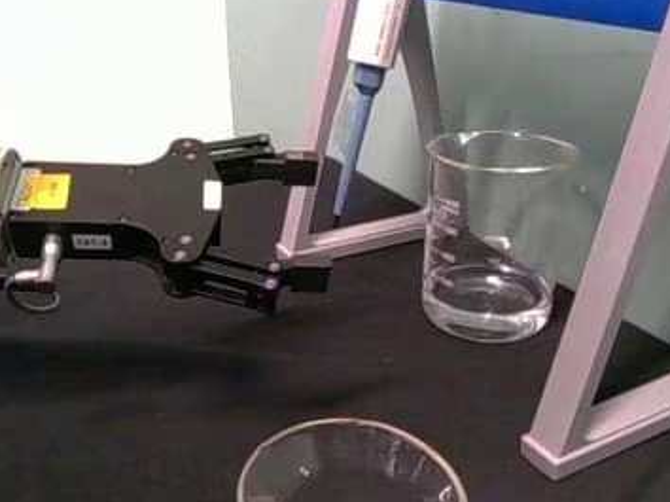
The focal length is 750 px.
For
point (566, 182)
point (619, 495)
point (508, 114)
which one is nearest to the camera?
point (619, 495)

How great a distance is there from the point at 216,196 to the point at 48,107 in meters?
0.714

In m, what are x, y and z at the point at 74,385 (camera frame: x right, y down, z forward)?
(-0.154, 0.080, 0.432)

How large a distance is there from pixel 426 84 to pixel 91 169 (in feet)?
1.012

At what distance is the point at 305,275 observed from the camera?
340mm

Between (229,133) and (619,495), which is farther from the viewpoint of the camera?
(229,133)

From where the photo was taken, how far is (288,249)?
0.581 m

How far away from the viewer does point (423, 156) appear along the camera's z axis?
2.279 ft

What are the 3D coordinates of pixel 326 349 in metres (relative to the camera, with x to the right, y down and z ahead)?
(-0.006, 0.062, 0.470)

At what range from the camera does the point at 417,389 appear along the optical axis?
431 mm

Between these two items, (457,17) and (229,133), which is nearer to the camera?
(457,17)

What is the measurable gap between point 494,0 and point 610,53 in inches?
4.53

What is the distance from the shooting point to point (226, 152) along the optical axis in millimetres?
384

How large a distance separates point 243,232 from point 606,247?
38.0 centimetres

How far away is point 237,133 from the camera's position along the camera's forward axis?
1.078 m

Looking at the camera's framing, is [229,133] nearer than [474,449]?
No

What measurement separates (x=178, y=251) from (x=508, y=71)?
0.339m

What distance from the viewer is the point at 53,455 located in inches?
14.76

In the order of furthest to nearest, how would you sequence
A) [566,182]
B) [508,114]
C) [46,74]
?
[46,74], [508,114], [566,182]

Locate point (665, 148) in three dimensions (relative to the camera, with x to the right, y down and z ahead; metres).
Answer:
(0.137, -0.042, 0.315)

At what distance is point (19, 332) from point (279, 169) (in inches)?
8.92

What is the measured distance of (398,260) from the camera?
0.598 meters

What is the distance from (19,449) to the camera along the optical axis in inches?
14.88
